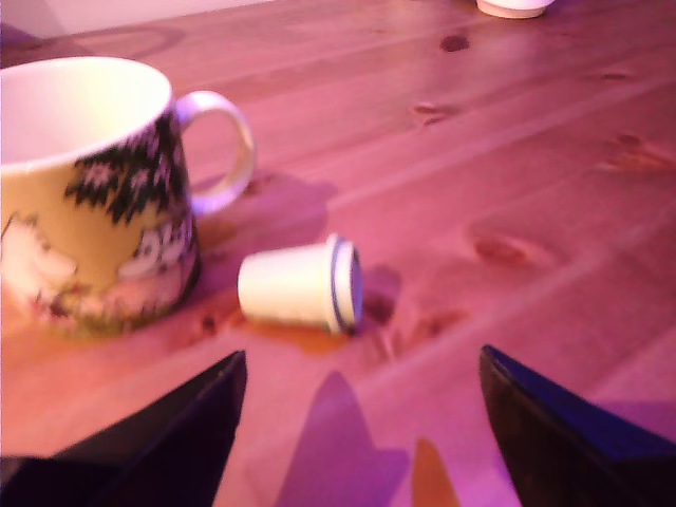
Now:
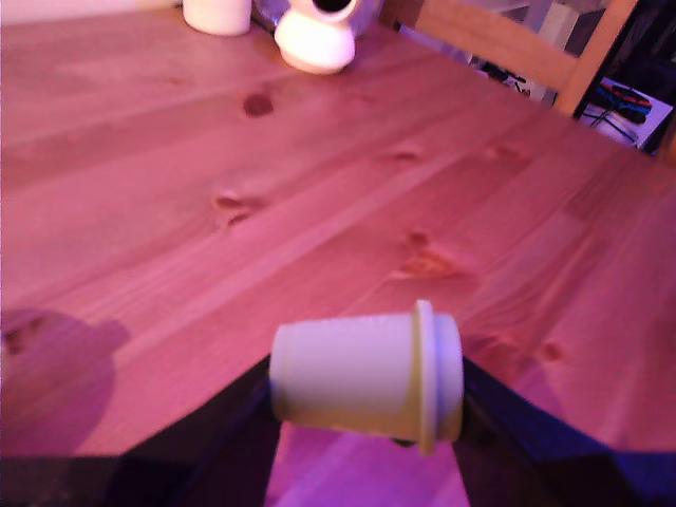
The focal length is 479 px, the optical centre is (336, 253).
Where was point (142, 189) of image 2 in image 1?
[350, 101]
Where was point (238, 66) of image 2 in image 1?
[436, 17]
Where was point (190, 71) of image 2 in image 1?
[392, 24]
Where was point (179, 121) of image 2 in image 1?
[382, 57]
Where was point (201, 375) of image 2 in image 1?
[398, 221]
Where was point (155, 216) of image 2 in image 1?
[361, 117]
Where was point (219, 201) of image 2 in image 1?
[416, 109]
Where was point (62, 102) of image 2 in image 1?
[289, 48]
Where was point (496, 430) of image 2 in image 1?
on the gripper
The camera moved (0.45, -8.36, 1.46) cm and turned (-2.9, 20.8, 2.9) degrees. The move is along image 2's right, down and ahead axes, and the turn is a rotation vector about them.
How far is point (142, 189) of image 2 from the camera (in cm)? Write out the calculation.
Match in image 1: (350, 101)
Lens distortion: small
Corrected for the turn = (350, 101) rotated by (2.9, -20.8, -2.9) degrees = (159, 67)
Shift in y = 67 - 189 = -122 px
Pixels from centre = 67 - 253 = -186 px
Depth = (focal length · move down - pixels from centre · move ahead) / shift = (479 · (-8.36) - (-186) · 1.46) / (-122) = (-4004.44 - (-271.56)) / (-122) = -3732.88 / (-122) = 30.6 cm
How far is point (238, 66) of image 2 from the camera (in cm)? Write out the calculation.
Match in image 1: (436, 17)
Lens distortion: small
Corrected for the turn = (436, 17) rotated by (2.9, -20.8, -2.9) degrees = (247, -13)
Shift in y = -13 - 66 = -79 px
Pixels from centre = -13 - 253 = -266 px
Depth = (focal length · move down - pixels from centre · move ahead) / shift = (479 · (-8.36) - (-266) · 1.46) / (-79) = (-4004.44 - (-388.36)) / (-79) = -3616.08 / (-79) = 45.8 cm
